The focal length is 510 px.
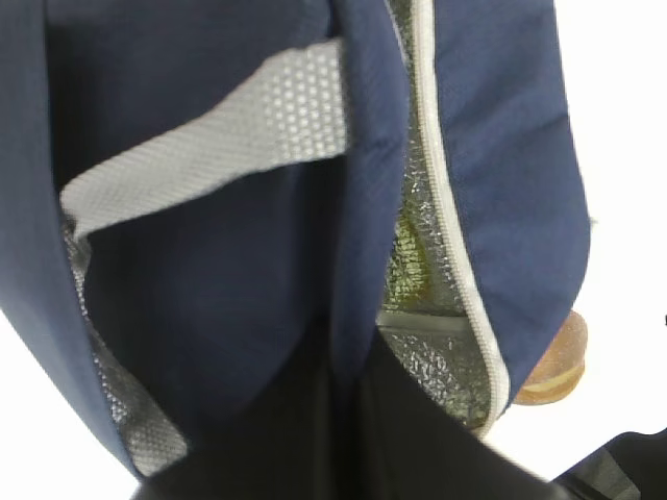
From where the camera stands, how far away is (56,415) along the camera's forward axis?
0.289 metres

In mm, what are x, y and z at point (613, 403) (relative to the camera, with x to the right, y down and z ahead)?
(236, 144, 437)

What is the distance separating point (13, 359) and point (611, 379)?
1.444 ft

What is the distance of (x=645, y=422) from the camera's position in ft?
1.475

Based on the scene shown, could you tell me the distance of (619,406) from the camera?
17.30 inches

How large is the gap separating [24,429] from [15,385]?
0.082 feet

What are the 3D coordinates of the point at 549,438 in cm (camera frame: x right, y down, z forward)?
(17.2, 16.4, 41.2)

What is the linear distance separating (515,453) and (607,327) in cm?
13.2

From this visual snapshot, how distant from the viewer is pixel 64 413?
289mm

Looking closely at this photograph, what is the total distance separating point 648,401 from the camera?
45.3 centimetres

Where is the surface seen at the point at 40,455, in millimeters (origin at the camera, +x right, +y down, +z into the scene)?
(-162, 123, 286)

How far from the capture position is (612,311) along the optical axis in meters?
0.436

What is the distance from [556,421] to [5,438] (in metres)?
0.384

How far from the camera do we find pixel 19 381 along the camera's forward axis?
0.281 meters

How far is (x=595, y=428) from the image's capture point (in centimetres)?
42.8

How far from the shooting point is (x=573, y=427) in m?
0.421
